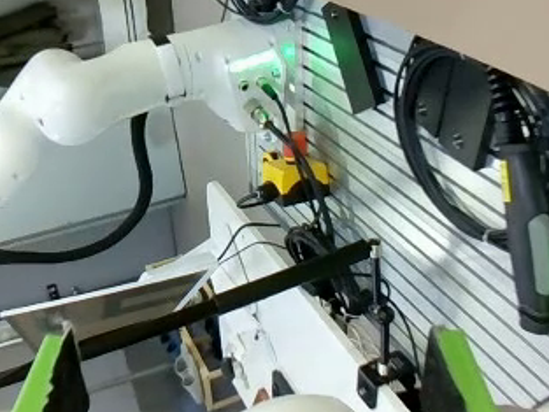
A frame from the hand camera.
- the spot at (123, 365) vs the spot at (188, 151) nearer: spot at (123, 365)
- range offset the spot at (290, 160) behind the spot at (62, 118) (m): 0.131
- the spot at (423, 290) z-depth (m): 0.819
